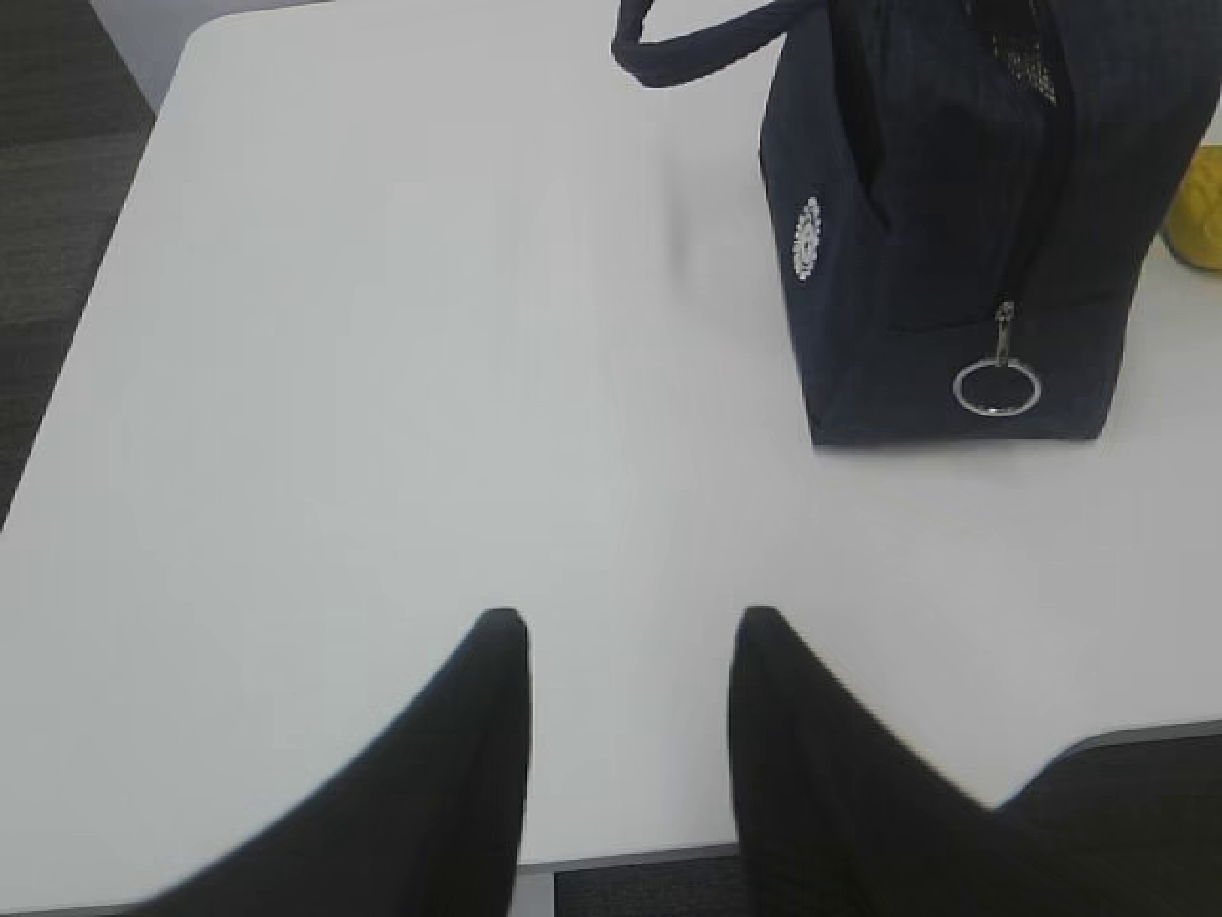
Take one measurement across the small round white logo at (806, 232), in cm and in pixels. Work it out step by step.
Actual size ≈ 2.9 cm
Endpoints: (806, 201), (806, 279)
Size in the image = 279 - 201 = 78 px
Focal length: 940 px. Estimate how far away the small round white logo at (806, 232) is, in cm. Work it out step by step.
Distance = focal length × actual size / size in the image = 940 × 2.9 / 78 = 34.9 cm
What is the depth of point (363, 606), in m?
0.341
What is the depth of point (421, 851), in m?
0.069
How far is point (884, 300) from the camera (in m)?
0.303
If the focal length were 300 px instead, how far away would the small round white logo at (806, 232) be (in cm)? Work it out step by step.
Distance = focal length × actual size / size in the image = 300 × 2.9 / 78 = 11.2 cm
